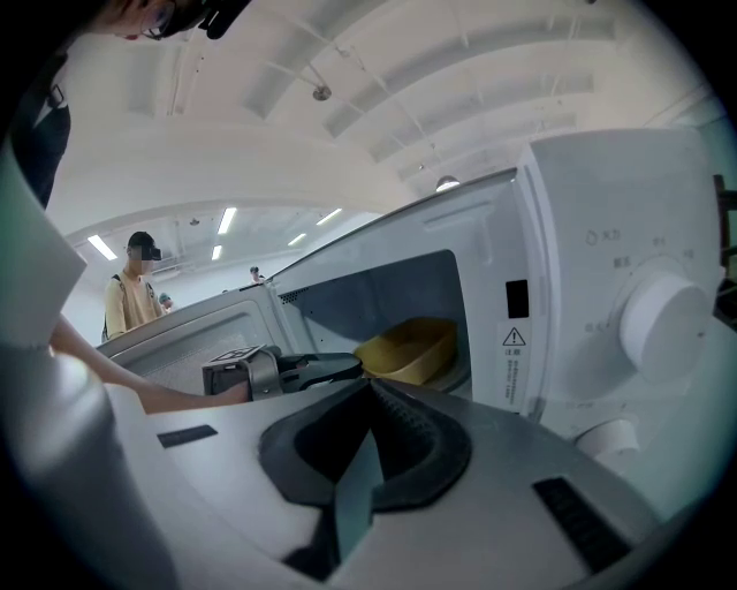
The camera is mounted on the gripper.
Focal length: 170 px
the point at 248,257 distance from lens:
469cm.
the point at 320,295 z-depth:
36cm.
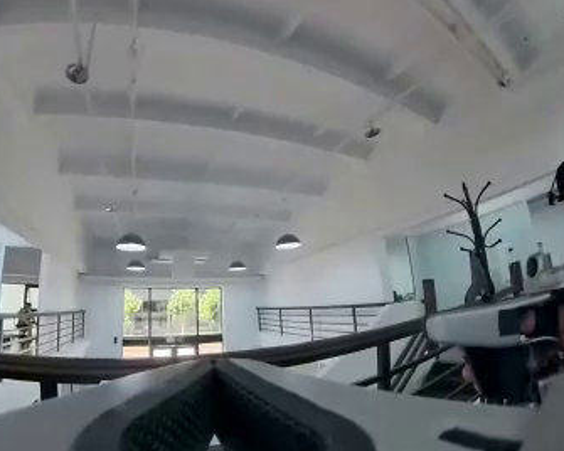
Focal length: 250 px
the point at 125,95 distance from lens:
270cm.
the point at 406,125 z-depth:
421cm.
